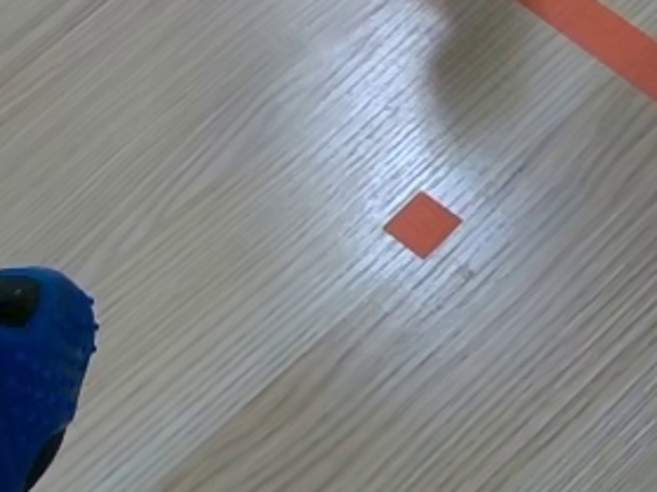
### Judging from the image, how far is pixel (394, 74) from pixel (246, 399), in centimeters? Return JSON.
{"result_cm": 13.3}

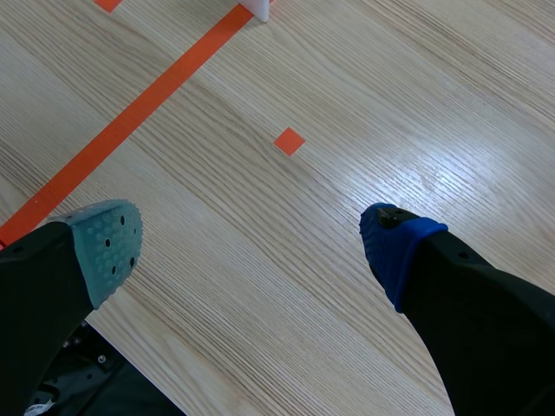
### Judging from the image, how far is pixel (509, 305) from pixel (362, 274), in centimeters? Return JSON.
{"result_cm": 20.8}

